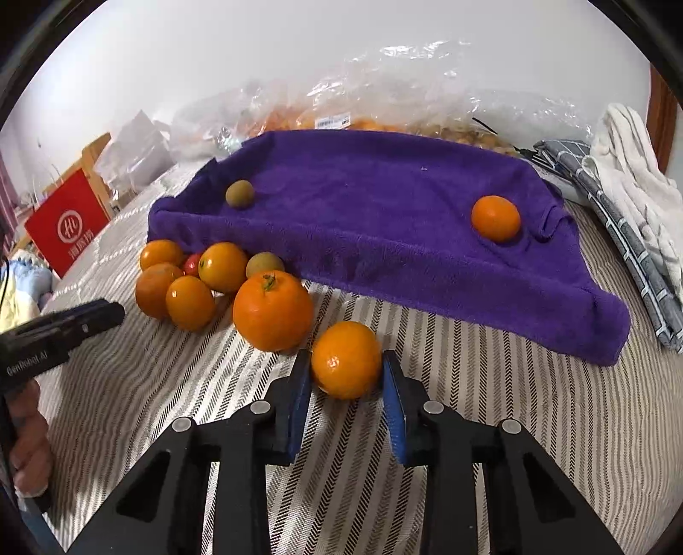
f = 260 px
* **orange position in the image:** (346,360)
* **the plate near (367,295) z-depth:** plate not visible
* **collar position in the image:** can't see any collar
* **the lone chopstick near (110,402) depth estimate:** lone chopstick not visible
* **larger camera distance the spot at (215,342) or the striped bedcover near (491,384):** the spot at (215,342)
